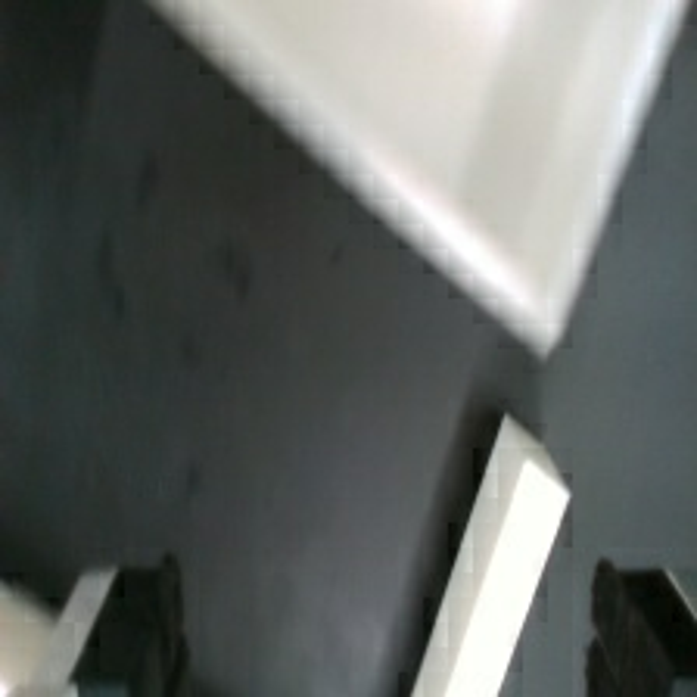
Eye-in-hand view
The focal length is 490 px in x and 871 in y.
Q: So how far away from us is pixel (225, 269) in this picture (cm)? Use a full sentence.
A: Seen from the camera, pixel (225, 269) lies at a depth of 22 centimeters.
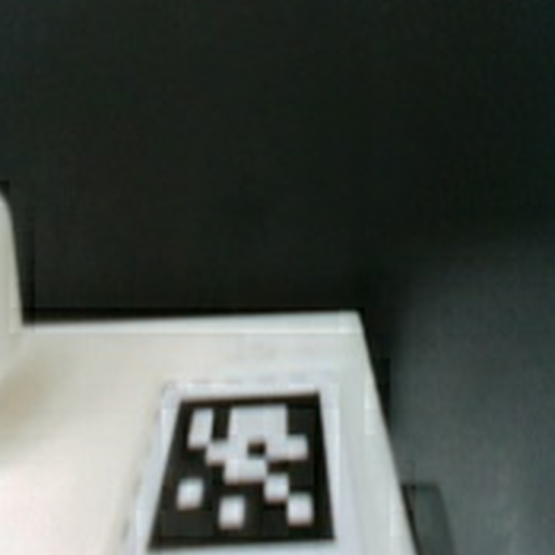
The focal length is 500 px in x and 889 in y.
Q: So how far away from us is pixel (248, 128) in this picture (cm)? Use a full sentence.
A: Seen from the camera, pixel (248, 128) lies at a depth of 9 centimeters.
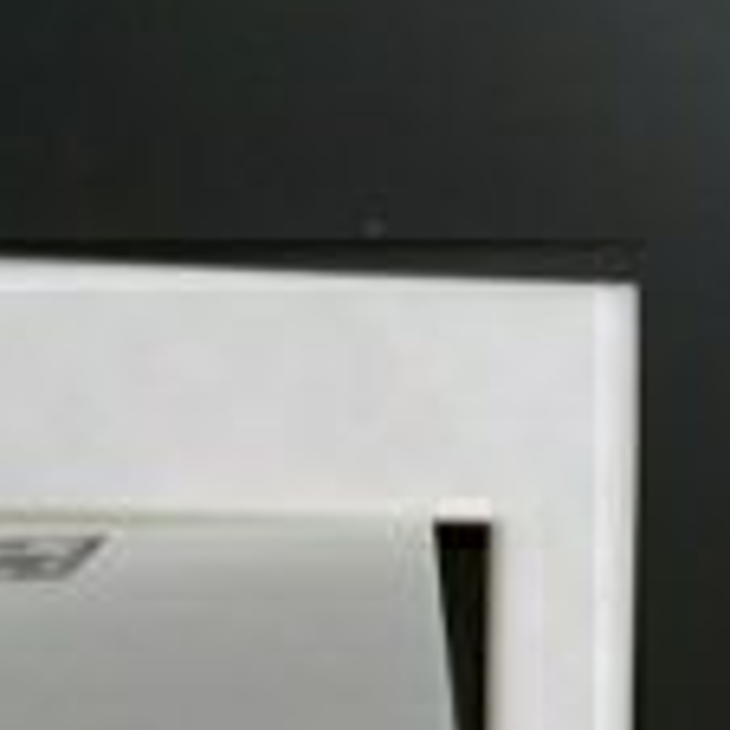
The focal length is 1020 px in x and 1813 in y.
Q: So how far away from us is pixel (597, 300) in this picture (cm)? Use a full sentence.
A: Seen from the camera, pixel (597, 300) lies at a depth of 15 centimeters.
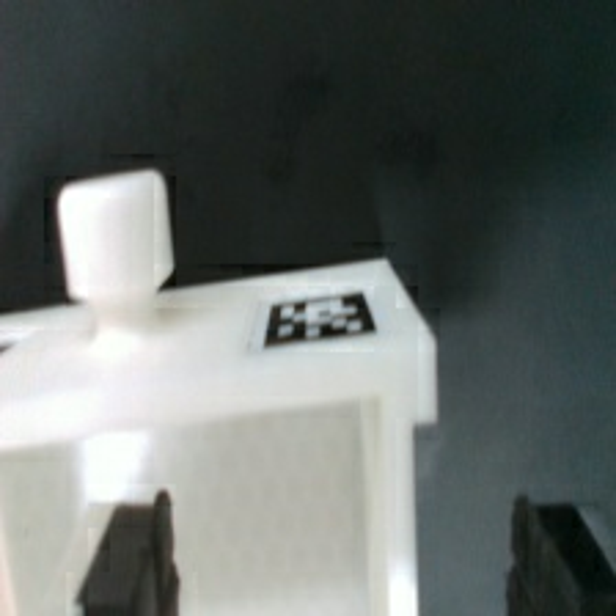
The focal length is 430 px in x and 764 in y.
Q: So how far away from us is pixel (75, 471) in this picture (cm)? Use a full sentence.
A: Seen from the camera, pixel (75, 471) lies at a depth of 12 centimeters.
